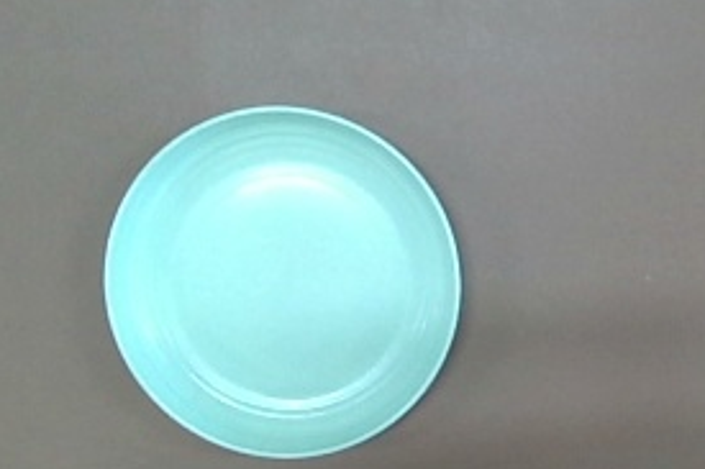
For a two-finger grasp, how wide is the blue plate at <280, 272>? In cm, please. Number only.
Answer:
19.8
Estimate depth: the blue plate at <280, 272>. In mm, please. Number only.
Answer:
573
